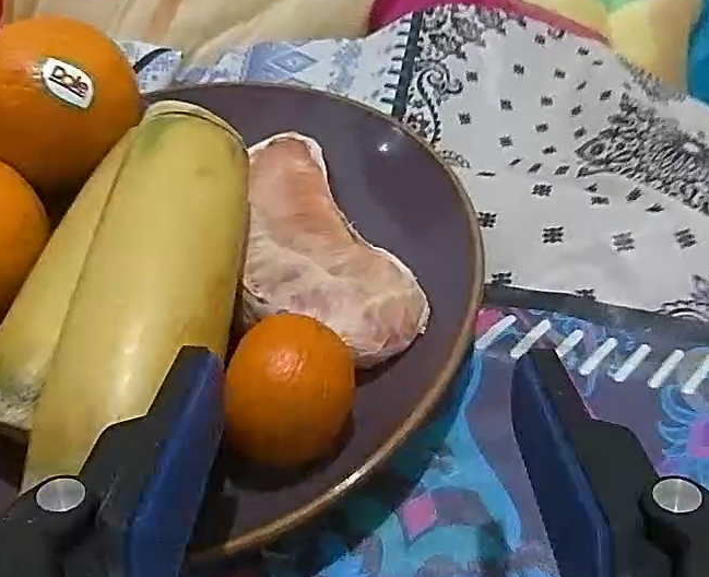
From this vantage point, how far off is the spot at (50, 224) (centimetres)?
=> Around 20.8 centimetres
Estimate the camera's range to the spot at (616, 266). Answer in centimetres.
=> Around 19.2 centimetres
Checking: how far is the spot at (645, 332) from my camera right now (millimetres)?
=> Around 182 millimetres
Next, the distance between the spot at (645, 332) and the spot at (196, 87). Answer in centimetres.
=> Around 19.0 centimetres
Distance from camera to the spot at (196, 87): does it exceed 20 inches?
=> No
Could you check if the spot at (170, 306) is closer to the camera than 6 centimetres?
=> No
